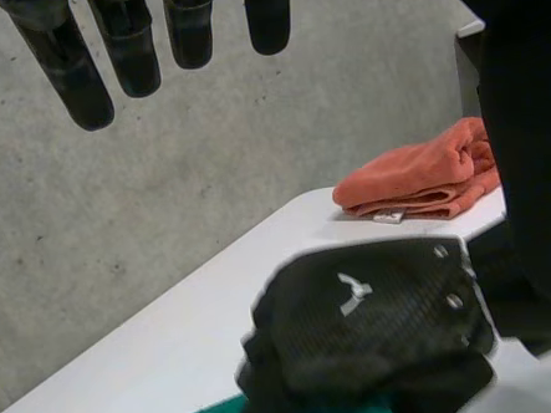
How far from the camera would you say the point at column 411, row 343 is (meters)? The depth is 0.208 meters.
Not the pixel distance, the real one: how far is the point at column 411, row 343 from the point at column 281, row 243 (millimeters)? Approximately 574 millimeters.
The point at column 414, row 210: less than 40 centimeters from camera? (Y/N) N.
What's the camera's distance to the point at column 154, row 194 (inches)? I'd estimate 31.0 inches.
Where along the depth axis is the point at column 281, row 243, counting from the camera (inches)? That's 30.7 inches.
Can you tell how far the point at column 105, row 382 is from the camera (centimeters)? It's roughly 55.9 centimeters from the lens.
